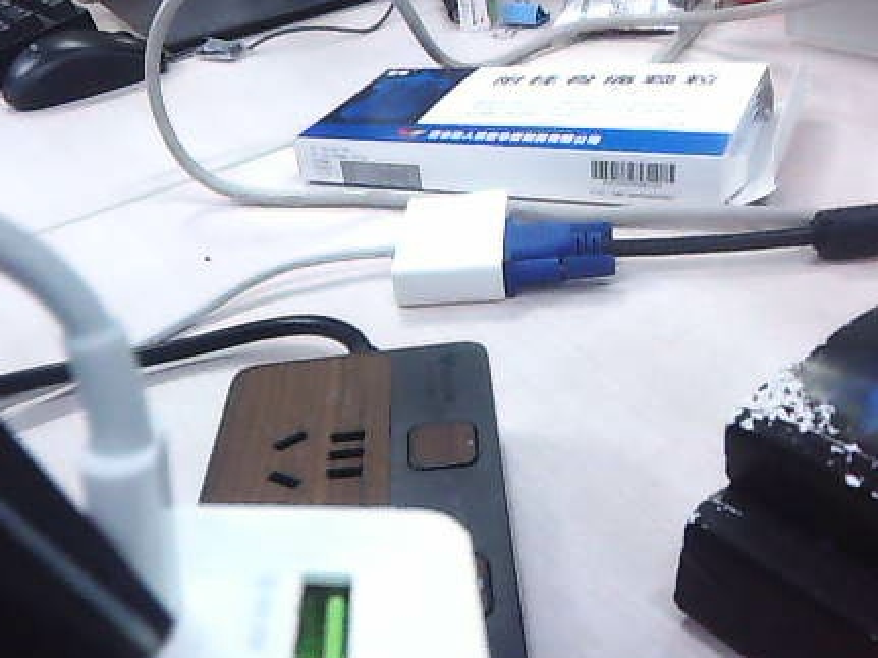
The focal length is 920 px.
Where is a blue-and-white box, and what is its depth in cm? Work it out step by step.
Position in the image: (677, 131)
Edge pixels: (304, 133), (773, 133)
Apparent size = 773 − 304 = 469 px
True size ≈ 20.0 cm
Depth = focal length × true size / apparent size = 920 × 20.0 / 469 = 39.2 cm
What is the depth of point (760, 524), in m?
0.183
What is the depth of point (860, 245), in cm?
30.4
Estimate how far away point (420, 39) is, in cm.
47.5
